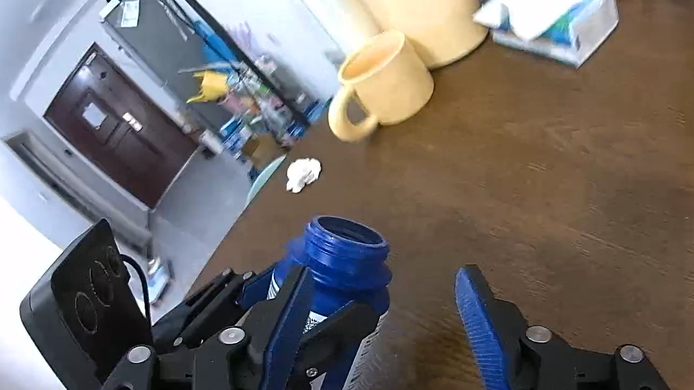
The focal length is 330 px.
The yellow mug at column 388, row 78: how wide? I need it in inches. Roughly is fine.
5 inches

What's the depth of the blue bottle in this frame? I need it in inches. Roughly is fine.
6 inches

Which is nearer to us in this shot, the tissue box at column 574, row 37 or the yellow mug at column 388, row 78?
the tissue box

